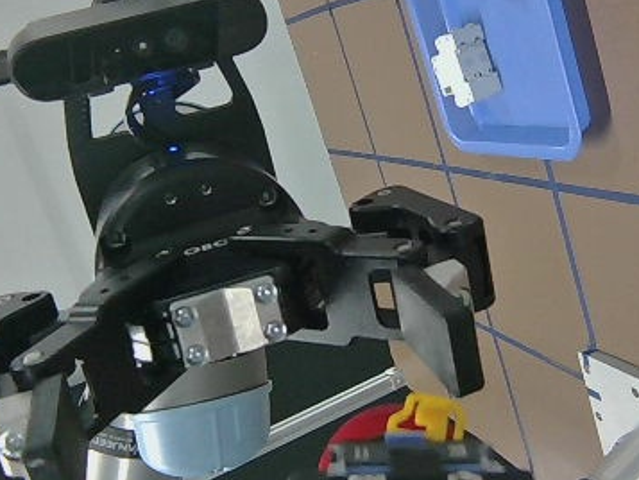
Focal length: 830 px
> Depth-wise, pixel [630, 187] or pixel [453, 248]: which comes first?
Between pixel [630, 187] and pixel [453, 248], the one closer to the camera is pixel [453, 248].
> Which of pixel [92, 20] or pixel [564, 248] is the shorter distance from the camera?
In the depth comparison of pixel [92, 20] and pixel [564, 248], the closer one is pixel [92, 20].
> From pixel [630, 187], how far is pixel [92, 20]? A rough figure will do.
The distance from pixel [630, 187] to pixel [92, 20] is 57 cm.
